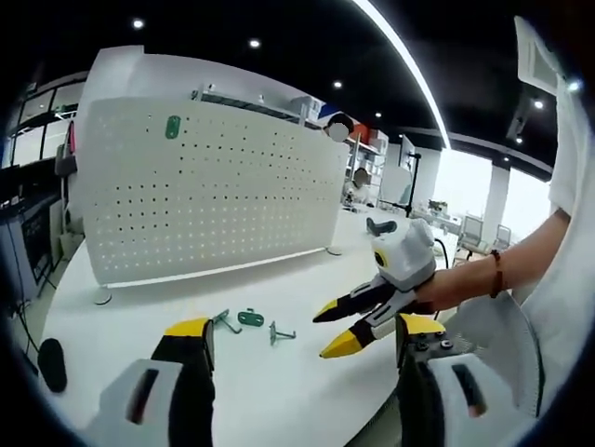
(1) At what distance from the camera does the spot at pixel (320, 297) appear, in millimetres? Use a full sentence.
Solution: Relative to the camera, the spot at pixel (320, 297) sits at a depth of 409 mm.
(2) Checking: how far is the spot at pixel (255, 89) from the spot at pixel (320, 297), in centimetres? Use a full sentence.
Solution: The spot at pixel (320, 297) lies at a distance from the spot at pixel (255, 89) of about 321.0 cm.
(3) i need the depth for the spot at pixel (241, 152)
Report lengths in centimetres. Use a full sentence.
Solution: The spot at pixel (241, 152) sits 38.1 cm from the camera.
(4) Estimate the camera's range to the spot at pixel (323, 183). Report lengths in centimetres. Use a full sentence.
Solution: From the viewpoint of this photo, the spot at pixel (323, 183) is 58.1 cm away.
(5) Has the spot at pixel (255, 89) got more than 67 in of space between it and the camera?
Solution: yes
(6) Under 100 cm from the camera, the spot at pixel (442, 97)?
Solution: no
